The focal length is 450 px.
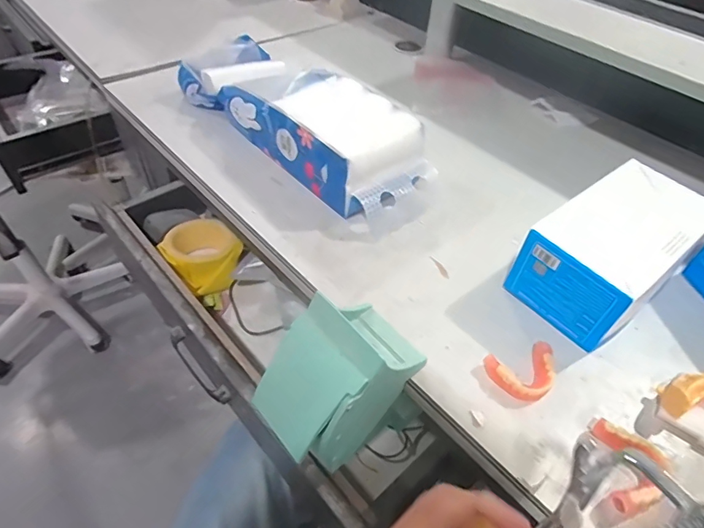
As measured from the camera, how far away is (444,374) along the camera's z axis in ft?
1.255

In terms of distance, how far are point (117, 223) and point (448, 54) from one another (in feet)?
1.972

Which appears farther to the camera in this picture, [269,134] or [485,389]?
[269,134]

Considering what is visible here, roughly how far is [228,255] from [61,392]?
3.417 feet

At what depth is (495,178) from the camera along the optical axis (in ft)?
1.955

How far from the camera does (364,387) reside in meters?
0.310

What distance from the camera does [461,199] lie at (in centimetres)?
54.4

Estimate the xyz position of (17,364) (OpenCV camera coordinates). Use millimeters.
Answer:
(-950, 285, 1327)

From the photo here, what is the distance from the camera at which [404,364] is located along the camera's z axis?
0.355 meters

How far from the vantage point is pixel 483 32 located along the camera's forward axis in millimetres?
750

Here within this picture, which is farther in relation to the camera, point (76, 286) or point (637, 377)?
point (76, 286)

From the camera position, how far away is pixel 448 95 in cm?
73.0

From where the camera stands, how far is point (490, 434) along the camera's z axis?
1.138 feet

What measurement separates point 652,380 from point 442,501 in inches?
11.15

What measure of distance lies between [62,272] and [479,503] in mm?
1600

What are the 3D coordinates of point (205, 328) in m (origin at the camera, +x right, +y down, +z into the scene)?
(-0.167, 0.073, 0.524)

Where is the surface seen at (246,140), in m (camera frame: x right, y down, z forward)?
(-0.138, -0.162, 0.600)

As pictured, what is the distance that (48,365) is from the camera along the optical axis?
1352 millimetres

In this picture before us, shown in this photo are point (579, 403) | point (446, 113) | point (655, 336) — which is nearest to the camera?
point (579, 403)

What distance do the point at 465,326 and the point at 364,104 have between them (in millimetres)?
286

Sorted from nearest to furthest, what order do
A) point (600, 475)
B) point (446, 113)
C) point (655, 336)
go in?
point (600, 475), point (655, 336), point (446, 113)

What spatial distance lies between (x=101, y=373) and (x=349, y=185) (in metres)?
1.239

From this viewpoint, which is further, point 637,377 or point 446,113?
point 446,113
